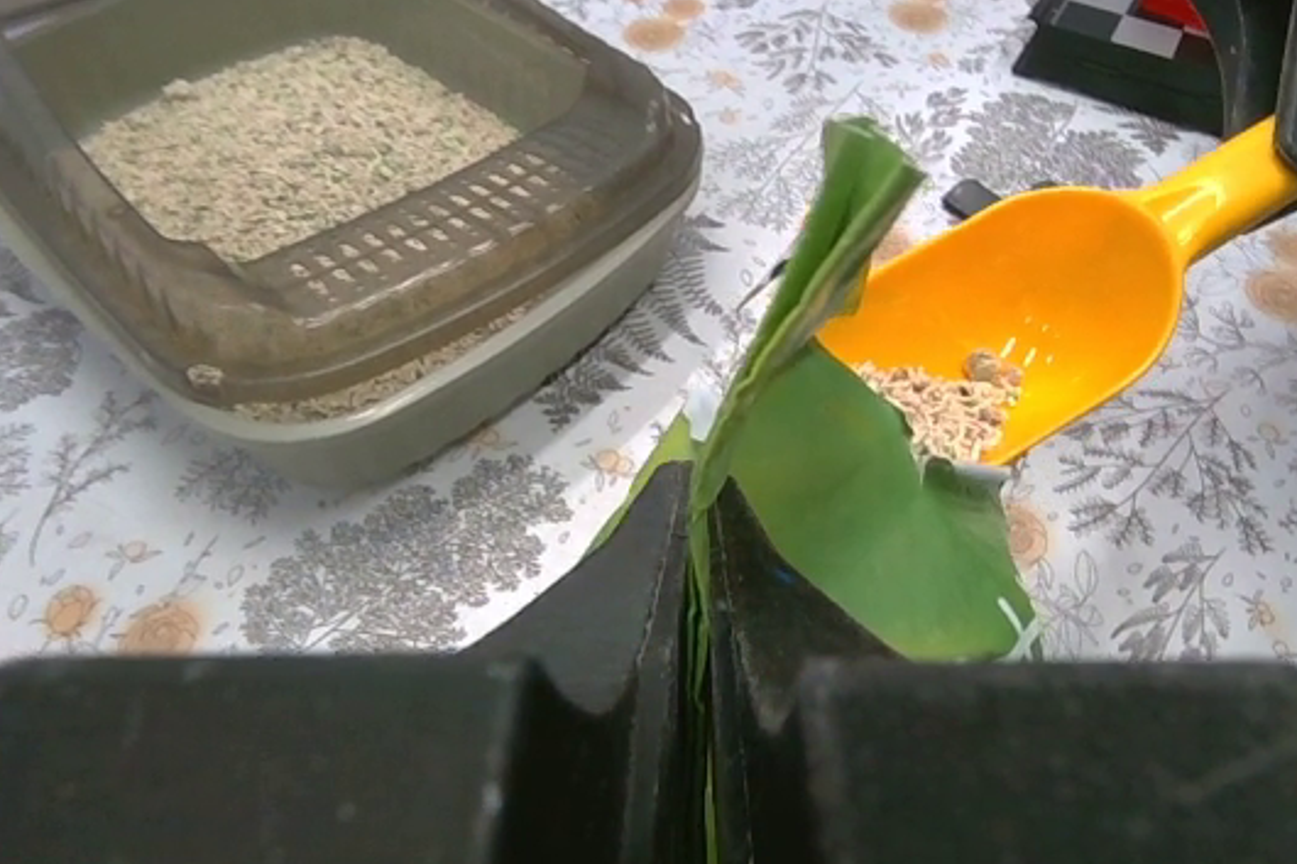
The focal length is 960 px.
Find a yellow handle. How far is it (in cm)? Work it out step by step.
Position in the image: (1234, 184)
Endpoints: (1202, 158), (1243, 230)
Size in the image = sqrt((1243 - 1202)^2 + (230 - 158)^2) = 83 px
Actual size ≈ 2.2 cm
Distance = focal length * actual size / size in the image = 960 * 2.2 / 83 = 25.4 cm
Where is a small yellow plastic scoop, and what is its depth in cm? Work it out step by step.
Position in the image: (1060, 280)
Endpoints: (930, 372), (1278, 158)
Size in the image = sqrt((1278 - 930)^2 + (372 - 158)^2) = 409 px
Actual size ≈ 10.8 cm
Distance = focal length * actual size / size in the image = 960 * 10.8 / 409 = 25.3 cm
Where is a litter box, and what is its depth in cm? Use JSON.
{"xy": [86, 11], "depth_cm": 51.3}
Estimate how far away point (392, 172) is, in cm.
50.1
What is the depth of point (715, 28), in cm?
63.8
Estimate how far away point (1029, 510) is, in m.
0.401
